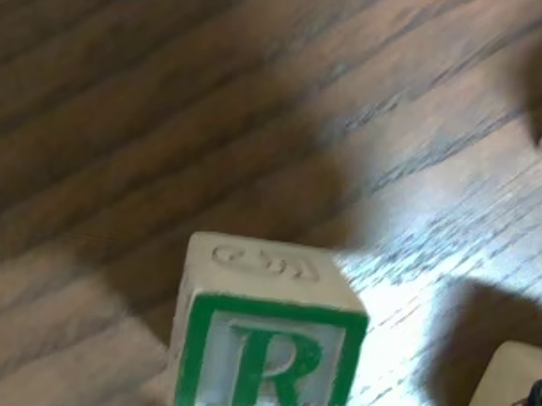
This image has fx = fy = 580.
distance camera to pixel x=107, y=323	12.1 cm.
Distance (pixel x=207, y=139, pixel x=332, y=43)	3.0 cm.
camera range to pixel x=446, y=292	13.2 cm.
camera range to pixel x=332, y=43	11.3 cm.
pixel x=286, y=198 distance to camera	12.0 cm.
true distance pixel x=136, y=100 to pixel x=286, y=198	3.6 cm.
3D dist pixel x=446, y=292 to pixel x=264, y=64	6.5 cm.
